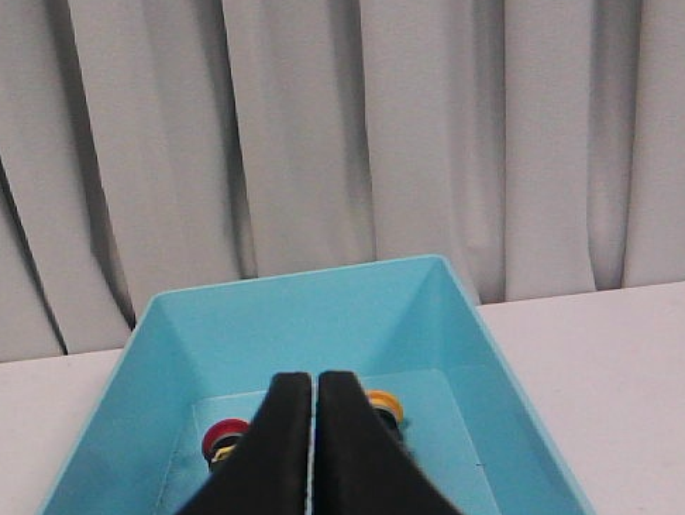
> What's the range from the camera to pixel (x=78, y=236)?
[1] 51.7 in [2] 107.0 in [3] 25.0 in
3
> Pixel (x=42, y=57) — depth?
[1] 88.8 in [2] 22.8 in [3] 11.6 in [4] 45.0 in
2
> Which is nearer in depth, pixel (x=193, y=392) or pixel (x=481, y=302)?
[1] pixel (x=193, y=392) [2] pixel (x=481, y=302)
1
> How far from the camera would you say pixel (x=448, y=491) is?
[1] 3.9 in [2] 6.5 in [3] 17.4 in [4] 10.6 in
3
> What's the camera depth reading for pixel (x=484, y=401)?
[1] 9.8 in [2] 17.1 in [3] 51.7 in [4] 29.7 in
2
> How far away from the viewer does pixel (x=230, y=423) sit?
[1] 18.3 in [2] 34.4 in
1
